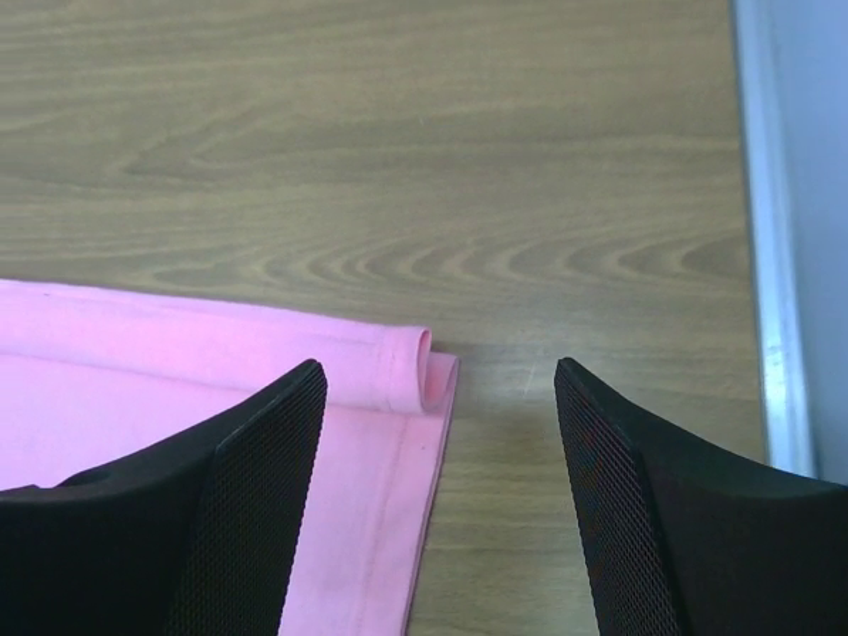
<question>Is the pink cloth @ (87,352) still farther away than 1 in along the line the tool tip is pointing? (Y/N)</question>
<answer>Y</answer>
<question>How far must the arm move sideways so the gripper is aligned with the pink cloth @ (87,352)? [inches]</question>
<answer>left 6.9 in</answer>
